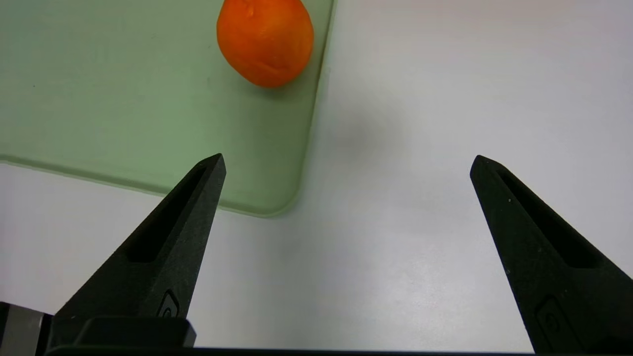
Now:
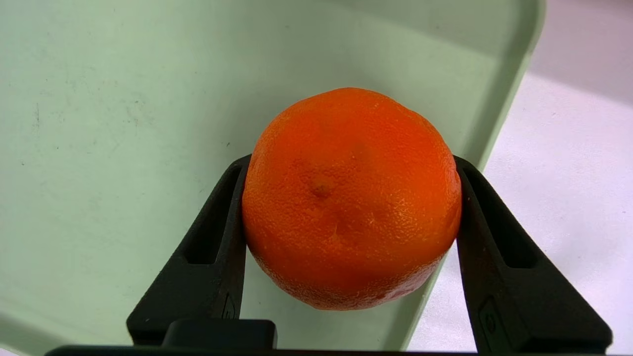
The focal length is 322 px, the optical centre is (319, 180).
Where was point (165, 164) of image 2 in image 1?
[175, 65]
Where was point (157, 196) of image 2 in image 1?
[172, 83]
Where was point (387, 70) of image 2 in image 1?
out of view
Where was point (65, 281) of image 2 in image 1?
[124, 144]
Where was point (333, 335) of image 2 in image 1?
[278, 142]
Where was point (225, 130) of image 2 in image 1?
[205, 40]
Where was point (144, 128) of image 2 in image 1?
[163, 48]
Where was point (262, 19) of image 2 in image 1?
out of view
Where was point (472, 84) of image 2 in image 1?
out of view
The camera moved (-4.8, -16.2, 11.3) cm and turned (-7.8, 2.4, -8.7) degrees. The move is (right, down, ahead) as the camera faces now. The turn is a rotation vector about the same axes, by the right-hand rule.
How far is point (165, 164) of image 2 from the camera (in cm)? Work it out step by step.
Match in image 1: (175, 65)
Lens distortion: small
With the camera's turn undone = (175, 65) rotated by (7.8, -2.4, 8.7) degrees = (173, -14)
Parallax in y = -14 - 164 = -178 px
Pixels from centre = -14 - 180 = -194 px
Depth = (focal length × move down - pixels from centre × move ahead) / parallax = (322 × (-16.2) - (-194) × 11.3) / (-178) = (-5216.4 - (-2192.2)) / (-178) = -3024.2 / (-178) = 17.0 cm
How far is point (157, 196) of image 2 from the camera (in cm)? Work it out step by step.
Match in image 1: (172, 83)
Lens distortion: small
With the camera's turn undone = (172, 83) rotated by (7.8, -2.4, 8.7) degrees = (167, 6)
Parallax in y = 6 - 196 = -190 px
Pixels from centre = 6 - 180 = -174 px
Depth = (focal length × move down - pixels from centre × move ahead) / parallax = (322 × (-16.2) - (-174) × 11.3) / (-190) = (-5216.4 - (-1966.2)) / (-190) = -3250.2 / (-190) = 17.1 cm
